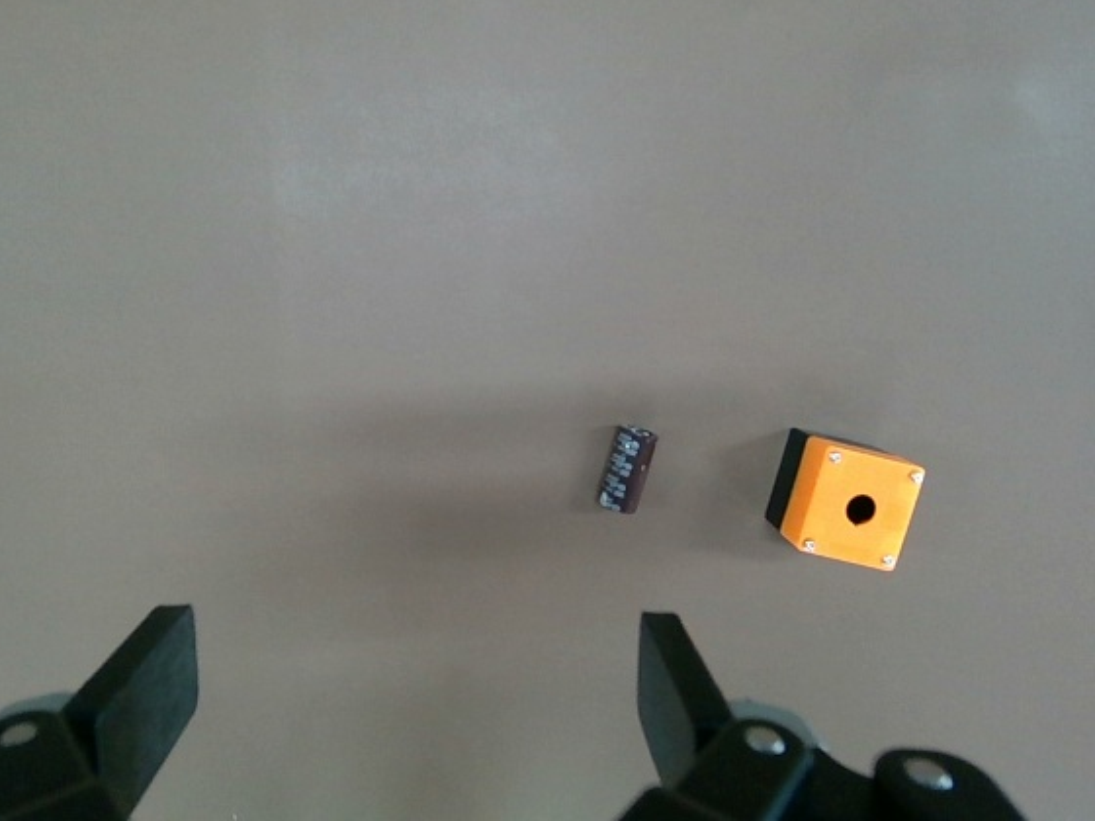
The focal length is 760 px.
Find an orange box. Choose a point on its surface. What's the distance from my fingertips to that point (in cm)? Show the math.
Where the fingertips would meet: pixel (424, 630), depth ≈ 16.4 cm
Orange box: pixel (845, 497), depth ≈ 51.7 cm
Ahead = object depth − fingertip depth = 51.7 − 16.4 = 35.3 cm
Right of the fingertips ≈ 26.6 cm
Down from the fingertips ≈ 3.8 cm
Straight-line distance = √(ahead² + right² + down²) = √(35.3² + 26.6² + 3.8²) = 44.4 cm
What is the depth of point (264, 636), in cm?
60.1
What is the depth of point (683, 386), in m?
0.571
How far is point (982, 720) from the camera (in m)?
0.603
